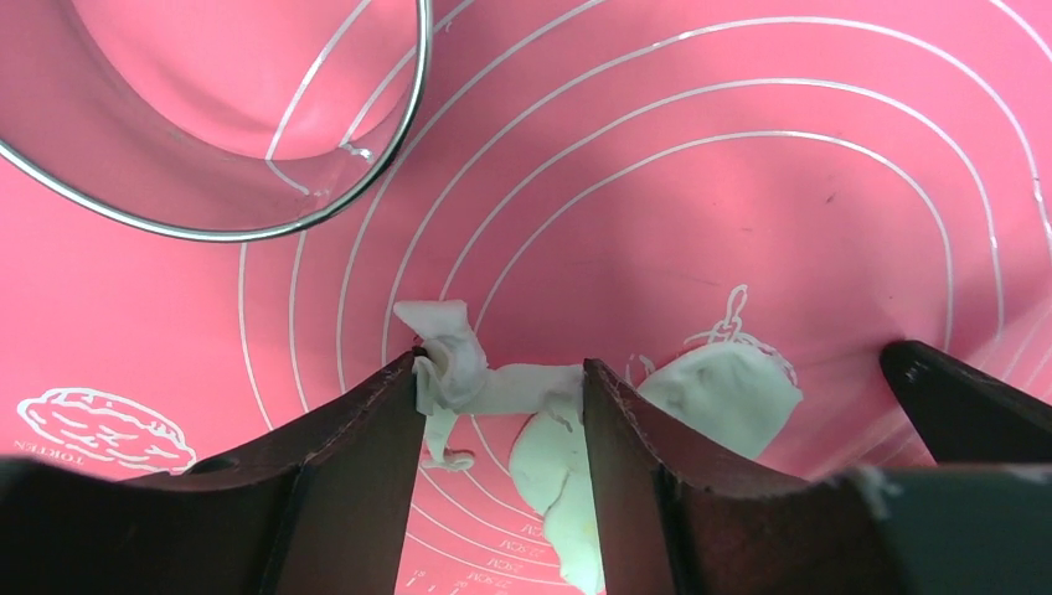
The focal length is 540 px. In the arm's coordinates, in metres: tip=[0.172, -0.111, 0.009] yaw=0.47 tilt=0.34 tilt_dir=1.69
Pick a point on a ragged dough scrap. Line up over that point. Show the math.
Ragged dough scrap: pixel (725, 389)
Spot straight below the gripper: (503, 356)
Error right in the picture: about 0.067 m
Error up in the picture: about -0.016 m
Picture right, in the arm's axes = (cos(yaw), sin(yaw)) = (cos(0.47), sin(0.47)) = (0.892, 0.453)
Picture up, in the arm's axes = (-sin(yaw), cos(yaw)) = (-0.453, 0.892)
Move = error right * picture right + error up * picture up = 0.067 * (0.892, 0.453) + (-0.016) * (-0.453, 0.892) = (0.067, 0.016) m
Goal = tip + move = (0.172, -0.111) + (0.067, 0.016) = (0.239, -0.095) m
Distance to move = sqrt(0.067^2 + 0.016^2) = 0.069 m
Lined up before moving (within 0.02 m)? 0.069 >= 0.02, so no
